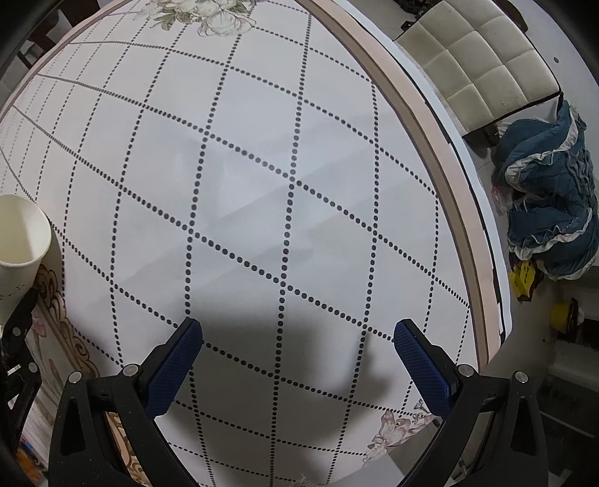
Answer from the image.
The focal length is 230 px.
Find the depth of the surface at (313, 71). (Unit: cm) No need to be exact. around 13 centimeters
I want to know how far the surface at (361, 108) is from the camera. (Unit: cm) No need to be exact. around 14 centimeters
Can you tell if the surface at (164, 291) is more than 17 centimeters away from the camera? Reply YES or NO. NO
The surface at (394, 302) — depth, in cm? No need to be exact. around 15 centimeters
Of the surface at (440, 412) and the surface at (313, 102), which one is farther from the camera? the surface at (313, 102)
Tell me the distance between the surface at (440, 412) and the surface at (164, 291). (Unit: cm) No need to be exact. around 15 centimeters
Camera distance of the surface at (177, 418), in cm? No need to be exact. around 12 centimeters
